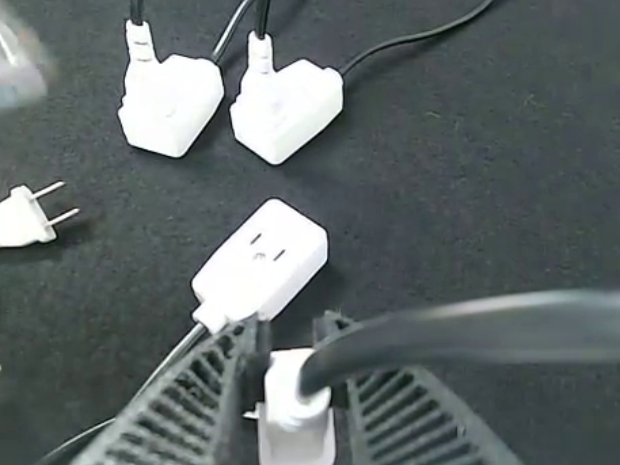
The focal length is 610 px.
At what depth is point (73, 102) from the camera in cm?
30.8

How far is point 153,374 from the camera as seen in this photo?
22.1 centimetres

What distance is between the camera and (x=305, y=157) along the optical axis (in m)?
0.28

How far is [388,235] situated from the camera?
9.92 inches

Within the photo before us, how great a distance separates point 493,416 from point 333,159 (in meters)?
0.13

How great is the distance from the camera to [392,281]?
9.43 inches

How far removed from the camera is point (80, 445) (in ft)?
0.69

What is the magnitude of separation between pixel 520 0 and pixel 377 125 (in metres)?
0.12

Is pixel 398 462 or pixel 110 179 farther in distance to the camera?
pixel 110 179

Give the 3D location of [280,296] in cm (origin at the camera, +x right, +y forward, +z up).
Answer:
(-1.1, 22.2, -2.3)

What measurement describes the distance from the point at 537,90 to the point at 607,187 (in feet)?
0.21

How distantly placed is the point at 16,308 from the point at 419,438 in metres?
0.20

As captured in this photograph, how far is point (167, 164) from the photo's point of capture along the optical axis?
0.28 meters

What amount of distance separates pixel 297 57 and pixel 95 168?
0.376 feet

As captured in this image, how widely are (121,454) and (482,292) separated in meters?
0.17

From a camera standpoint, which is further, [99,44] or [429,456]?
[99,44]

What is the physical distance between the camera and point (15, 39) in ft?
1.11

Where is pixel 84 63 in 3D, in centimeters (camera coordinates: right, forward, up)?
(-11.5, 32.5, 8.7)

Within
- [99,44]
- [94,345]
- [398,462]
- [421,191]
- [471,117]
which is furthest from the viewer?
[99,44]

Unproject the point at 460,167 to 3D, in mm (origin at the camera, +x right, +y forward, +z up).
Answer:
(66, 270, 29)

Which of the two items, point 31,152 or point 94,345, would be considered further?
point 31,152

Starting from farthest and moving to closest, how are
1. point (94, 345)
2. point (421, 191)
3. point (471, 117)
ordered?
point (471, 117) → point (421, 191) → point (94, 345)

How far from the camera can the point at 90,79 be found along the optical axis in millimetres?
318
